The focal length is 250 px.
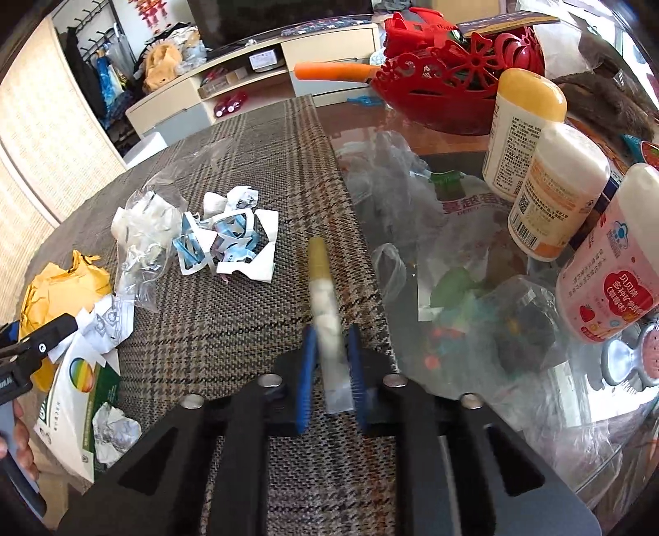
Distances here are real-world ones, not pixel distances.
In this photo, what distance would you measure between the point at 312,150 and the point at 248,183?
6.9cm

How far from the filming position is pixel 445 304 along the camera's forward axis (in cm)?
21.0

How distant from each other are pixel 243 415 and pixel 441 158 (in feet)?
1.383

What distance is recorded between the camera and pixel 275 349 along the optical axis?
13.2 cm

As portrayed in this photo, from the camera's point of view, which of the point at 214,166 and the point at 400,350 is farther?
the point at 214,166

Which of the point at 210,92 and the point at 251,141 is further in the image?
the point at 210,92

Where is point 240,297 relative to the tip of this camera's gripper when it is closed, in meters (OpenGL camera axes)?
(-0.057, 0.020, -0.025)

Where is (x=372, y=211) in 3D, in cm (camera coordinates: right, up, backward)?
(5.4, 7.3, -30.2)

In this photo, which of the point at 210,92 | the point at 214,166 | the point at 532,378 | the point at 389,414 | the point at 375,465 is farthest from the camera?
the point at 210,92

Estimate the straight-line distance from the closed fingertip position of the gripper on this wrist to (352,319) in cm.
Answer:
1.6

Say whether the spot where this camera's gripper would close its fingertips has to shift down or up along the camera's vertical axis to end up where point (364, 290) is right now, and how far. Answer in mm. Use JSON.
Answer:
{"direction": "up", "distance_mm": 26}

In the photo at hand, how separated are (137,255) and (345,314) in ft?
0.591

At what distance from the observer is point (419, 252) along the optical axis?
0.256 metres

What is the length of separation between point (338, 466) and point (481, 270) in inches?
8.25

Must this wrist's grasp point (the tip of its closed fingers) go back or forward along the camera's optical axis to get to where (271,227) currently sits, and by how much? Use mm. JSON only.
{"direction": "forward", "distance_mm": 29}

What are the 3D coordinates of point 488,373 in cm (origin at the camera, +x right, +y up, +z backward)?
(12.4, -7.9, -15.8)

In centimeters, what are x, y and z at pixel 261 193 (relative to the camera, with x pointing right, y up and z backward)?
(-5.8, 6.6, -20.5)

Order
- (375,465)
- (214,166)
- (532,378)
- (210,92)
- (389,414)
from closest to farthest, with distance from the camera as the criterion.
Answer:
(389,414) → (375,465) → (532,378) → (214,166) → (210,92)

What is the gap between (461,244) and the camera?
24.3 cm

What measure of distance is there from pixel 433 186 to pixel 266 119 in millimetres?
252

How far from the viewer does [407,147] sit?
342 millimetres

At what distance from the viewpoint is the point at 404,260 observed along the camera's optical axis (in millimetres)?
256

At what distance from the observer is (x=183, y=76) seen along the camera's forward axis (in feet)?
2.862

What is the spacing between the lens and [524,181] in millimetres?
118

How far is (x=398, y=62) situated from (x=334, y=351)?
8.38 inches

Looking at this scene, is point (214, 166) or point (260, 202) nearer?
point (260, 202)

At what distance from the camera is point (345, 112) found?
113.0 centimetres
